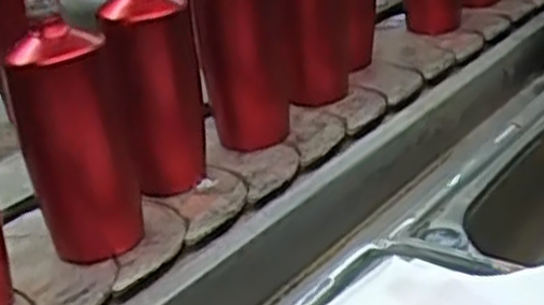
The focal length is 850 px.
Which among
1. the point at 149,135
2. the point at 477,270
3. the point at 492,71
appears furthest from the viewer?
the point at 492,71

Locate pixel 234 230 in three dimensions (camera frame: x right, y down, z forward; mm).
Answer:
(-30, 64, 703)

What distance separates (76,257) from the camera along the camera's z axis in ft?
2.320

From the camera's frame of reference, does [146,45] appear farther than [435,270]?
Yes

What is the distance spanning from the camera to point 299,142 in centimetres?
87.1

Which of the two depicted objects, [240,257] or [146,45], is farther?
[146,45]

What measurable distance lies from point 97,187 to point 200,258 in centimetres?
10.4

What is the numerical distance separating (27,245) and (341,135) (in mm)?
313

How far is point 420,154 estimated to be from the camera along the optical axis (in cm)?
85.7

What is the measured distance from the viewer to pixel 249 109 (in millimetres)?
866

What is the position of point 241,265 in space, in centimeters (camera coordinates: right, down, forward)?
(-2.4, 8.8, 66.8)

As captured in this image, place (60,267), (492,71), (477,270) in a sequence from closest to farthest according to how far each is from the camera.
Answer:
(477,270) → (60,267) → (492,71)

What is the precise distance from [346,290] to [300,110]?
0.354 meters

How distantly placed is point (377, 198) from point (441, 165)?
95mm

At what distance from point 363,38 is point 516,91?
21.0 centimetres

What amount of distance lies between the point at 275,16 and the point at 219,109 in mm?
118

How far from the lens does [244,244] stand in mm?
660

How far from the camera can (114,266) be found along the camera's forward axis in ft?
2.227

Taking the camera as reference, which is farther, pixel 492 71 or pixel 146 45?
pixel 492 71

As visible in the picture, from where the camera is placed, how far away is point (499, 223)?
3.700 ft

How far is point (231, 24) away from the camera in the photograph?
83.7 centimetres

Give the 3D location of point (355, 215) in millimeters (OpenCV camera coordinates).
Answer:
(76, 58, 778)

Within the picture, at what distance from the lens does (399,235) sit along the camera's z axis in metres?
0.695
